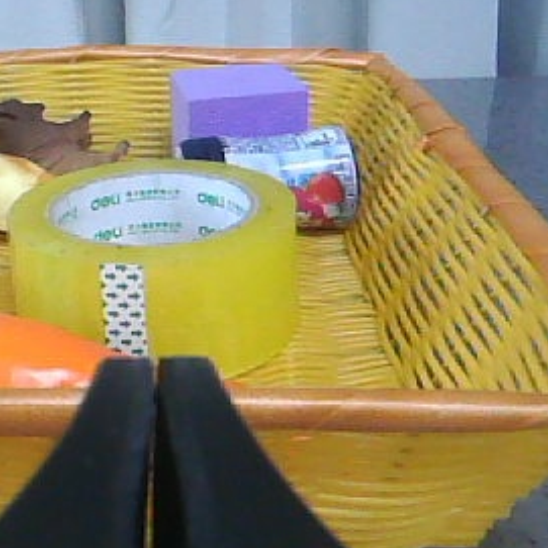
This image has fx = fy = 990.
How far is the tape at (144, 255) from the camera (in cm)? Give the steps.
Physical size ~ 10.2 cm
Opposite edges: (13, 267), (296, 267)
Apparent size = 296 - 13 = 283 px
Depth = focal length * physical size / apparent size = 990 * 10.2 / 283 = 35.7 cm
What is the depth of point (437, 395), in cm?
21.2
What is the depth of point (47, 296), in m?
0.345
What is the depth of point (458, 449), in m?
0.223
